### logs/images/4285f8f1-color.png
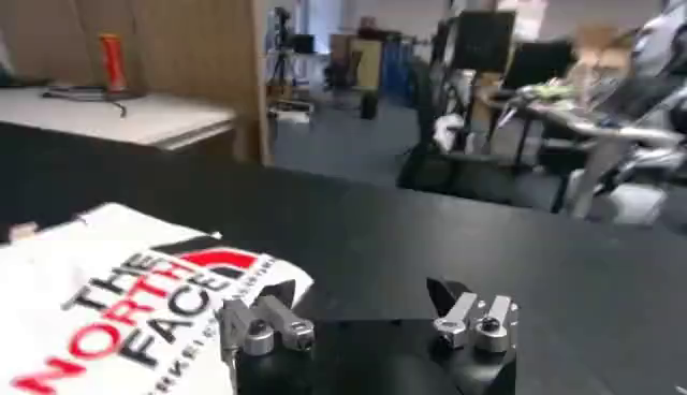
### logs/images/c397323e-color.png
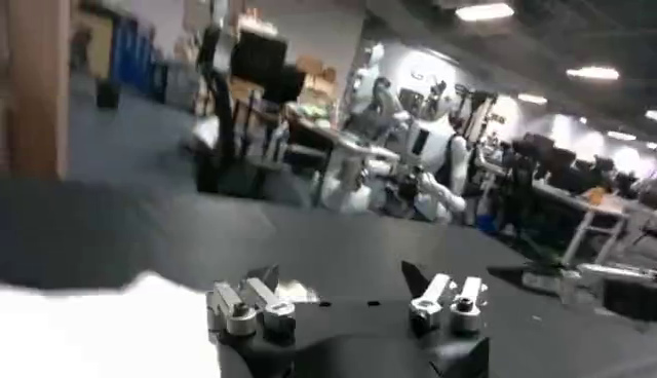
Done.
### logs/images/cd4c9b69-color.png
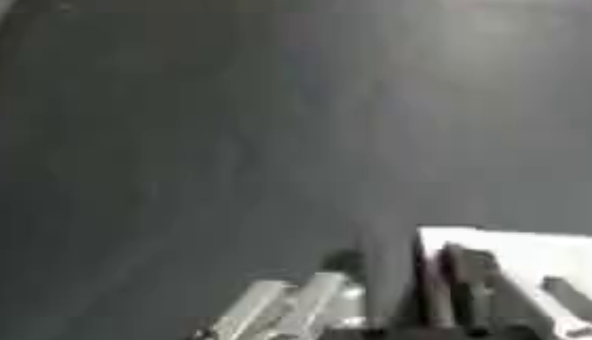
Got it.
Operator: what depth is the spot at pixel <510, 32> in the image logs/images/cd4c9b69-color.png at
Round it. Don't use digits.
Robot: thirty-three centimetres
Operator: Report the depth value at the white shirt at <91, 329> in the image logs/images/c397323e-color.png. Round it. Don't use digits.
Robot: twenty-seven centimetres
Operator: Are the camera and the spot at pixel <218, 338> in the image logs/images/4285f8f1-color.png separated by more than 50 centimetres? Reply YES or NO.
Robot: NO
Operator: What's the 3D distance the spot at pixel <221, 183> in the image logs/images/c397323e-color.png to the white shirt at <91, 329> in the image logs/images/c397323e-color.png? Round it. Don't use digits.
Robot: one hundred thirty-eight centimetres
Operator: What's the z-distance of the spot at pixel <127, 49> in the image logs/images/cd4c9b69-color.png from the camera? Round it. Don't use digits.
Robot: thirty centimetres
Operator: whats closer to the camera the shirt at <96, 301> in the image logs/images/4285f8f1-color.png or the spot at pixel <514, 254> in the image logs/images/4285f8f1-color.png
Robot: the shirt at <96, 301> in the image logs/images/4285f8f1-color.png
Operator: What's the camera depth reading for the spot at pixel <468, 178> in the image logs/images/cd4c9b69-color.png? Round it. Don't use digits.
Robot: twenty-six centimetres
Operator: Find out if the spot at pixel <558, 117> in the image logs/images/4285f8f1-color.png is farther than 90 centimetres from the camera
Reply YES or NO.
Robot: YES
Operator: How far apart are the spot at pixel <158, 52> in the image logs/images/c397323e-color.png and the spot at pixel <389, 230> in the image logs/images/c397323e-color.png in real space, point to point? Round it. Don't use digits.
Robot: six hundred ninety-two centimetres
